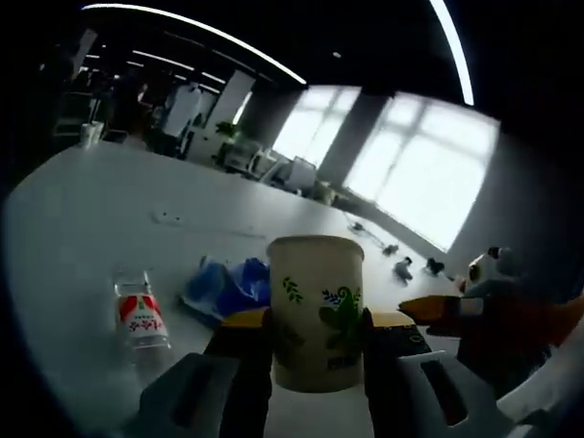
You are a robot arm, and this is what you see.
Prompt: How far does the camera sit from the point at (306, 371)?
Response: 8.1 centimetres

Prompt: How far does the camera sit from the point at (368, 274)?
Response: 62.0 centimetres

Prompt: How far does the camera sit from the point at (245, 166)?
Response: 326.2 centimetres

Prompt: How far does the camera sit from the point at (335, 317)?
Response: 8.8 centimetres

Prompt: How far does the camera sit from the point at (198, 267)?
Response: 31.4 centimetres

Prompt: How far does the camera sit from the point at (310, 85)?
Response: 397.4 centimetres

